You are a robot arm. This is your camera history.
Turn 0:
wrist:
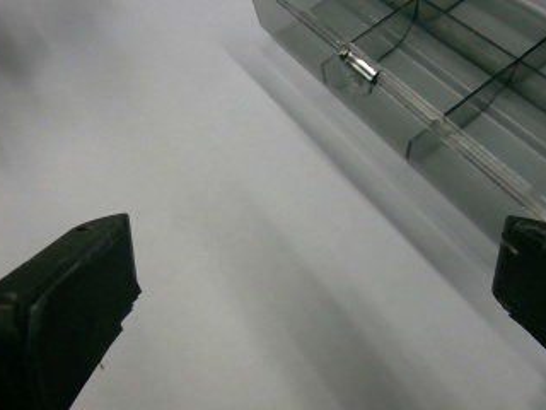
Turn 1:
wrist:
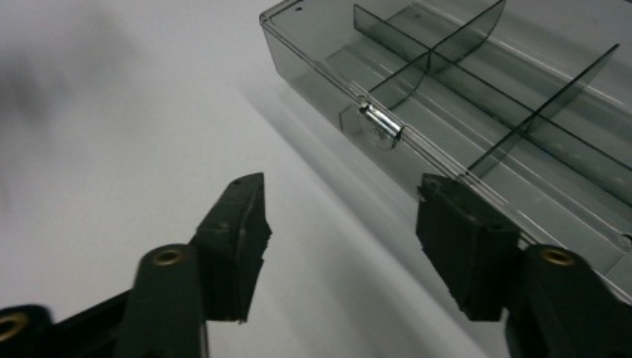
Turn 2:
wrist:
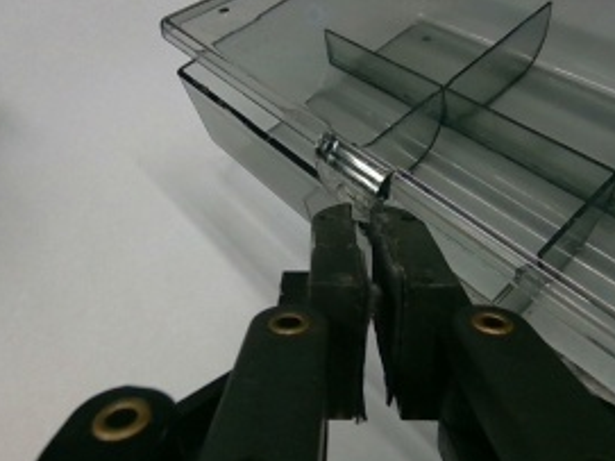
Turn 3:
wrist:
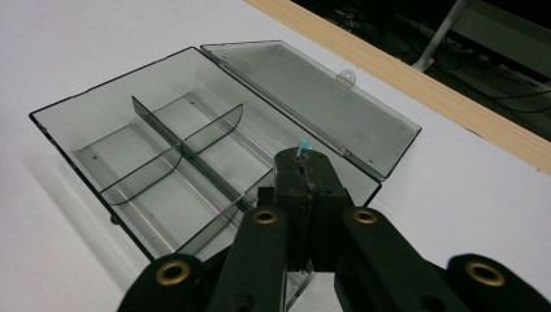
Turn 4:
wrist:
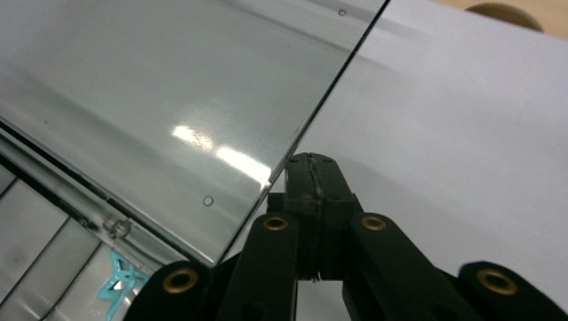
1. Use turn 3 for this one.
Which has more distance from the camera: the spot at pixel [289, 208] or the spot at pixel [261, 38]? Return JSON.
{"estimate": "spot at pixel [261, 38]"}
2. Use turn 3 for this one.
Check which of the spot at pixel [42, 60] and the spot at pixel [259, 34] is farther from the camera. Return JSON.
{"estimate": "spot at pixel [259, 34]"}
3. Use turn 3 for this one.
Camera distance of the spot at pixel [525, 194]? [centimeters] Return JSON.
{"estimate_cm": 24.6}
